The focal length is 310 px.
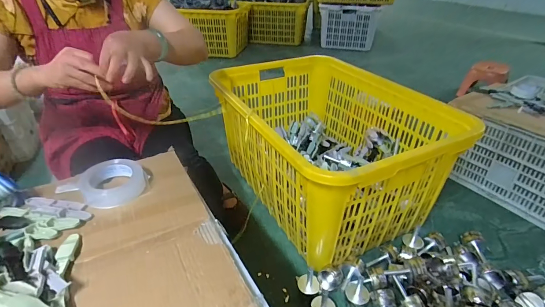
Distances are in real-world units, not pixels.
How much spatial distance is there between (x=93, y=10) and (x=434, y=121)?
109.9 cm

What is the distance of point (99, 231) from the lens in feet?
1.710

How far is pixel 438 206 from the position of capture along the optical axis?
4.160 ft

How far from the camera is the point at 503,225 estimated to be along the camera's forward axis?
1283 millimetres

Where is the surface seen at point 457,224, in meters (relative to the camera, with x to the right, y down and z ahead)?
(0.723, 0.277, 1.231)

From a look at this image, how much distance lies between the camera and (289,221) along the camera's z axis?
38.11 inches

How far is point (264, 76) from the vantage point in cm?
142.3

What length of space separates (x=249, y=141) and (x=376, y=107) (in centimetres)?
57.7

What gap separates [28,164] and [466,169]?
2.046 meters

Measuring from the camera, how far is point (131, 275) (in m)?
0.455

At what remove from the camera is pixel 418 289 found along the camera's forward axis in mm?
854

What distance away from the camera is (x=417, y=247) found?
1021 mm

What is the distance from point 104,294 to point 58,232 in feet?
0.520

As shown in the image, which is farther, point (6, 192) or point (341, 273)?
point (341, 273)

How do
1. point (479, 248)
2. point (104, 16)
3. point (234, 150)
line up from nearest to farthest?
point (104, 16) → point (479, 248) → point (234, 150)

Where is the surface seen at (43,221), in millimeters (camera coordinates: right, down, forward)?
(-385, 114, 528)

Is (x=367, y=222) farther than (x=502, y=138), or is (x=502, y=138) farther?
(x=502, y=138)

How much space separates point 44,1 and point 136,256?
702 millimetres

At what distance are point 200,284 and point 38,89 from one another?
54.2 cm

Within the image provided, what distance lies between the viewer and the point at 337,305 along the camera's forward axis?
856 mm

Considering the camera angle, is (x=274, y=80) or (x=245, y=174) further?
(x=274, y=80)

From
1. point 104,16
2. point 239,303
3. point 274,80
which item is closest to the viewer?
point 239,303

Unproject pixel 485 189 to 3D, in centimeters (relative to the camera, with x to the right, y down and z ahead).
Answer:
(96.7, 16.3, 142.6)
